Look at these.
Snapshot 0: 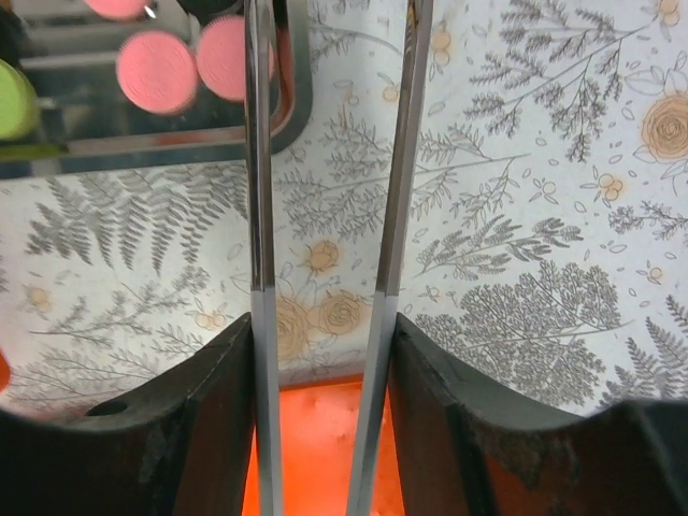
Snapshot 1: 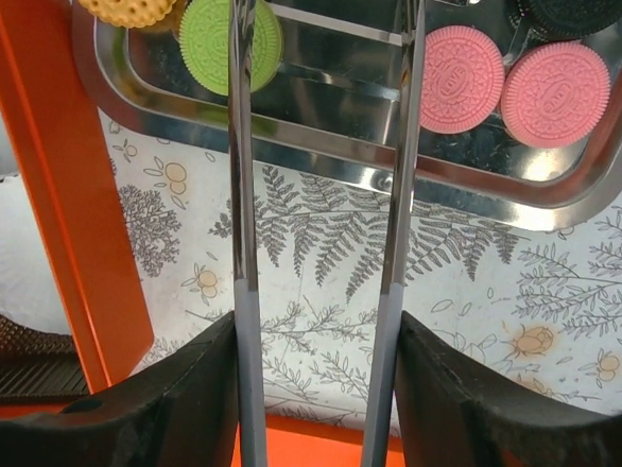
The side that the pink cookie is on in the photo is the right.
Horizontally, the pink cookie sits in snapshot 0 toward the left.
